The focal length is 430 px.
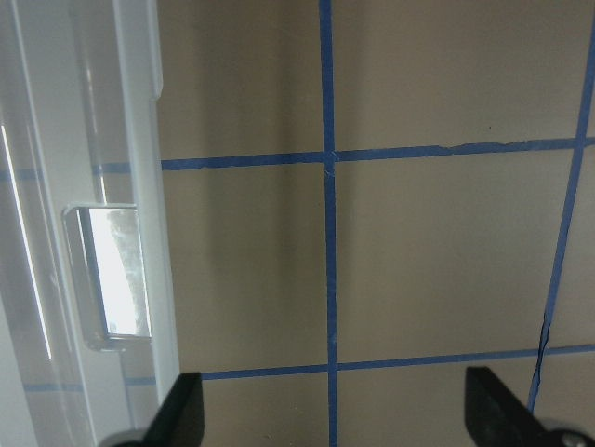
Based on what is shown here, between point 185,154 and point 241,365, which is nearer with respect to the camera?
point 185,154

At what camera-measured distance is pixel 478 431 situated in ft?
0.441

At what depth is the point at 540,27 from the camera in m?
0.374

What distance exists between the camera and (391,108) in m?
0.392

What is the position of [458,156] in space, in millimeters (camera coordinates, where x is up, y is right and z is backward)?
(63, 151, -411)

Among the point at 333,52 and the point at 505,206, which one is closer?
the point at 333,52

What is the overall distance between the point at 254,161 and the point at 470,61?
8.36 inches

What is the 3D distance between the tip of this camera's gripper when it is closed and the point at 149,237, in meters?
0.117

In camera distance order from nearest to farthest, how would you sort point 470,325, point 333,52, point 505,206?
point 333,52
point 505,206
point 470,325

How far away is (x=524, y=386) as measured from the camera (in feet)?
1.689

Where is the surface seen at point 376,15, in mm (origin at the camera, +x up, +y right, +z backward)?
(175, 65, -364)

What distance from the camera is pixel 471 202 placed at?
1.404 feet

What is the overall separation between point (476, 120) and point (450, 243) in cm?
12.3

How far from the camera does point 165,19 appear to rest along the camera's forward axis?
1.170 ft

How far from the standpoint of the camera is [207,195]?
0.411 m

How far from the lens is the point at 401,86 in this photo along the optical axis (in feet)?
1.265

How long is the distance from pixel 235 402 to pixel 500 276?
32.7 centimetres

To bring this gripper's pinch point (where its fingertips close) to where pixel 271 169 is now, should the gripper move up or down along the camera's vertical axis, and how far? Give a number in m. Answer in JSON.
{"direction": "up", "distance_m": 0.109}

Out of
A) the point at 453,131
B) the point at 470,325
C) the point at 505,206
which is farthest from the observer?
the point at 470,325

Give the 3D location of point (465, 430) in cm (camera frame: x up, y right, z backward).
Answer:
(-25.6, 20.5, -53.4)

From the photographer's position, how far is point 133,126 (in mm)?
194

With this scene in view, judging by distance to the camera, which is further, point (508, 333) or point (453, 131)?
point (508, 333)

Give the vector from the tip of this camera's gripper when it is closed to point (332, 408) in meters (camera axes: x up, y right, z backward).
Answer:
(-0.160, 0.027, -0.350)

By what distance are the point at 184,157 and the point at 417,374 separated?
0.352 metres

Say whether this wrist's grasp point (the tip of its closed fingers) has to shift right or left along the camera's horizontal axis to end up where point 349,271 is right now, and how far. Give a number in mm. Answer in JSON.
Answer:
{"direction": "right", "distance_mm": 40}

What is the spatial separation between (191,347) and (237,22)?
328 mm

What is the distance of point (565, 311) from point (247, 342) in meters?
0.354
